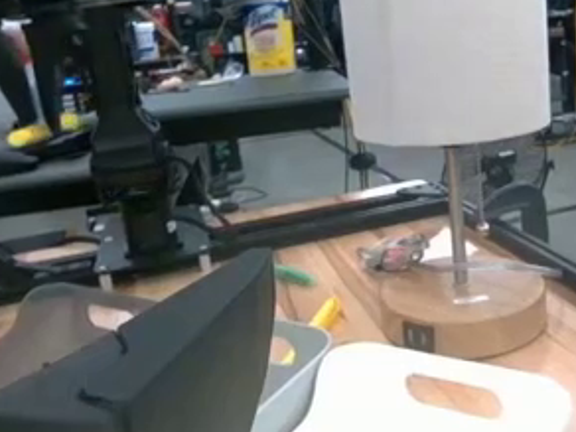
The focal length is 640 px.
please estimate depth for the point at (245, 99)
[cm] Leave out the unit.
108.2
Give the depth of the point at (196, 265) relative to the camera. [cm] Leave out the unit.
76.8
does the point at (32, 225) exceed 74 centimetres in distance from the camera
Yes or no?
yes
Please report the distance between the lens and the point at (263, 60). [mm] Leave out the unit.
1479
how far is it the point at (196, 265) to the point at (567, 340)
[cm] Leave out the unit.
43.1
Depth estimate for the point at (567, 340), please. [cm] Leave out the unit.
48.4
